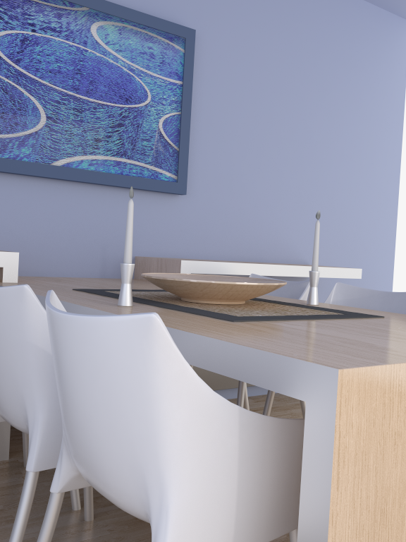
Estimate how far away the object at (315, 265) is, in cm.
229.8
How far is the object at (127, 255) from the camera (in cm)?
181.7
